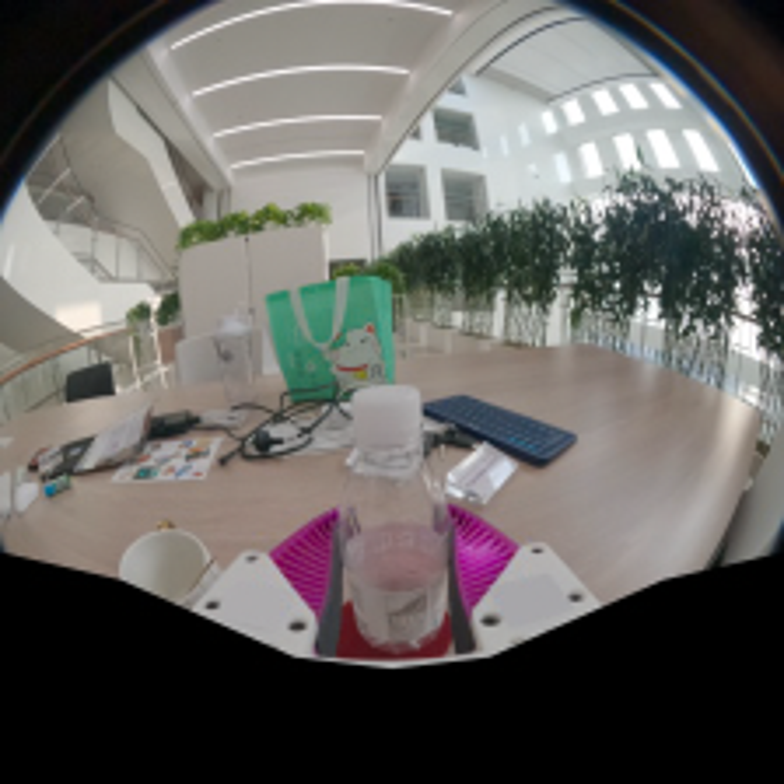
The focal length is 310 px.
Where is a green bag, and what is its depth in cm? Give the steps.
Location: (337, 330)
Edges: (325, 285), (348, 387)
Size in the image = sqrt((348 - 325)^2 + (387 - 285)^2) = 105 px
True size: about 21.7 cm
Depth = focal length * true size / size in the image = 310 * 21.7 / 105 = 64.1 cm
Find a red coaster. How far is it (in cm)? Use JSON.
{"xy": [351, 642], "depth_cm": 14.3}
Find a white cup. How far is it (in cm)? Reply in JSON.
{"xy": [169, 565], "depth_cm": 14.9}
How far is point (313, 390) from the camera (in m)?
0.635
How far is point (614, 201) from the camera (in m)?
1.477
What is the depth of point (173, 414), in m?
0.522
